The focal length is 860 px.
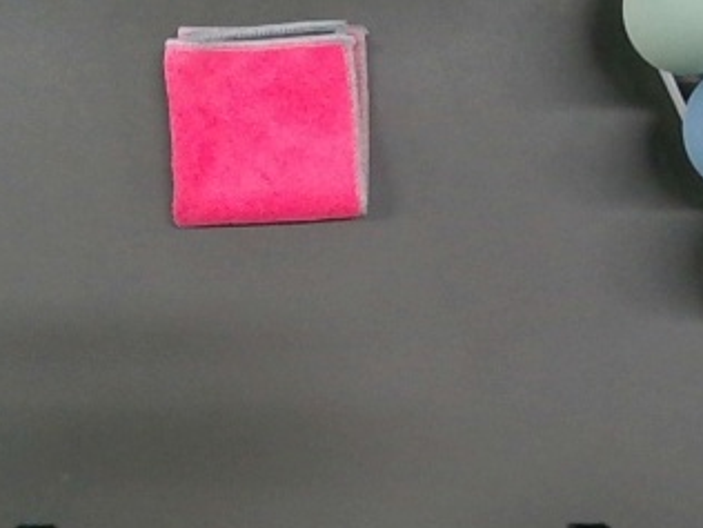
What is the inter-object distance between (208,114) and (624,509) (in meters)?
0.381

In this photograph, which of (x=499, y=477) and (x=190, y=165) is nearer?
(x=190, y=165)

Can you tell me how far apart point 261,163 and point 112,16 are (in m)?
0.133

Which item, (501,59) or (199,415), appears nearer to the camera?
(501,59)

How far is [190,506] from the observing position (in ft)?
1.947

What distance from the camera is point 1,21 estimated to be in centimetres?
53.9

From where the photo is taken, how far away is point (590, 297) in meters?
0.562

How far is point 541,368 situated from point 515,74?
19.2 cm

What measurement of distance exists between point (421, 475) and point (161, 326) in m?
0.202

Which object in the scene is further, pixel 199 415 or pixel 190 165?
pixel 199 415

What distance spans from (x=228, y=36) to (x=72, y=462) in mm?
305

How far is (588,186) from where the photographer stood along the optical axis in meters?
0.549

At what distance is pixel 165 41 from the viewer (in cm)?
53.9

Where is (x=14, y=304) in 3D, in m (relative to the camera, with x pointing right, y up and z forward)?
(-0.224, -0.027, 0.571)

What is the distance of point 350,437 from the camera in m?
0.582

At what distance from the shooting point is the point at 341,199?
1.757 feet

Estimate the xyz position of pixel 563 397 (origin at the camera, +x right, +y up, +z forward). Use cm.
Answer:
(14.1, -8.9, 57.4)

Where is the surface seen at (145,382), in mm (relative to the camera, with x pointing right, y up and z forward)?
(-138, -79, 578)

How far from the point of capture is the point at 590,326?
565 millimetres

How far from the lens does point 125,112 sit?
0.547 metres

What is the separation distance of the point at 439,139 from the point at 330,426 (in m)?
0.204
